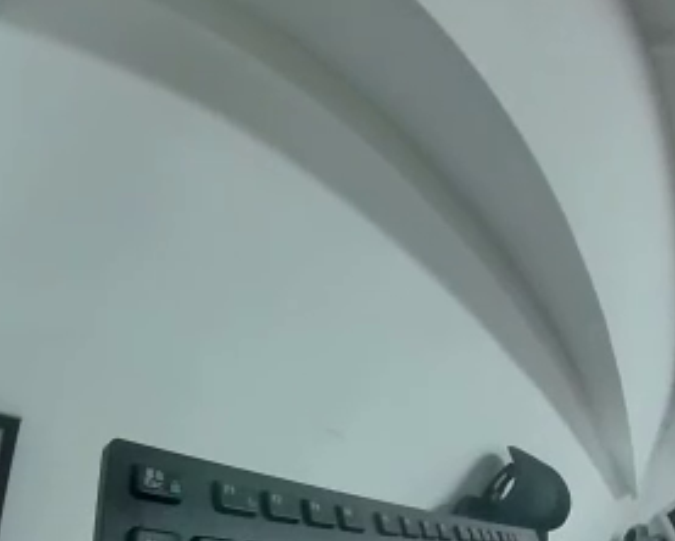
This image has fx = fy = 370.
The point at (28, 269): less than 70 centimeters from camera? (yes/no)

yes

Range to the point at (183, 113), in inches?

15.7 inches

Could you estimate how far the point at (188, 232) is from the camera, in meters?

0.396 meters

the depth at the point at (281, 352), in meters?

0.471 meters

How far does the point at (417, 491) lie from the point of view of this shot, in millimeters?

697 millimeters

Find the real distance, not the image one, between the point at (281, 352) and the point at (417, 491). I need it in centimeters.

47.7 centimeters

